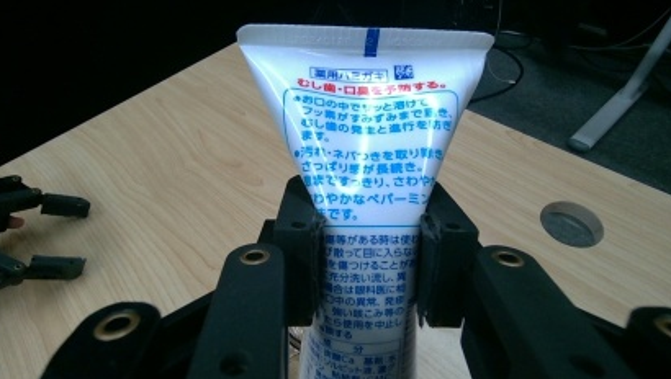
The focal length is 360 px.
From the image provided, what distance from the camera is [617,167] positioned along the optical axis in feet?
3.854

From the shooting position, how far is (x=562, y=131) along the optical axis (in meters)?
1.303

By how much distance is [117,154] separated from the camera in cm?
44.1

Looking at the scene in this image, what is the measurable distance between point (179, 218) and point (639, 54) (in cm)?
192.9

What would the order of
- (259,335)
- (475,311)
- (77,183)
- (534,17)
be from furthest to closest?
(534,17), (77,183), (475,311), (259,335)

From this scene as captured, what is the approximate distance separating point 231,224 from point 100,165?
209 millimetres

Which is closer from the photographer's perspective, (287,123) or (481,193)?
(287,123)

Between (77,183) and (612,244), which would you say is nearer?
(612,244)

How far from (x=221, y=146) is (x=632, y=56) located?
6.048ft

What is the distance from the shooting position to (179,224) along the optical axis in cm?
35.9

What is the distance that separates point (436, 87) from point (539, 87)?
1.665 m

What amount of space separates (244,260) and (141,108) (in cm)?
51.6

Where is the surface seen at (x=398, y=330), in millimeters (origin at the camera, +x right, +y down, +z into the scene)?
(15, 34, 86)

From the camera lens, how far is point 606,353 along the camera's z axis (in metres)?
0.050

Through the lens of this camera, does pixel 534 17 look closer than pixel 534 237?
No

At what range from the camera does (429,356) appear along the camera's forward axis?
25.8 cm

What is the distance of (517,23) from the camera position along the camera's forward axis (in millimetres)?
1730

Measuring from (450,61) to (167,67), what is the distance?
95.0 centimetres

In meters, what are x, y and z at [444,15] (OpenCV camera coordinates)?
(0.458, -0.734, 1.495)

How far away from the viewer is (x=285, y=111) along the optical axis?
0.087 m

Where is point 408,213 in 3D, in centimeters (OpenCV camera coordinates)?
(1.7, 0.6, 8.4)

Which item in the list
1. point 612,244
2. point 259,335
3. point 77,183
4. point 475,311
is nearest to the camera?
point 259,335

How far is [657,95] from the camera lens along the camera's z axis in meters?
1.374
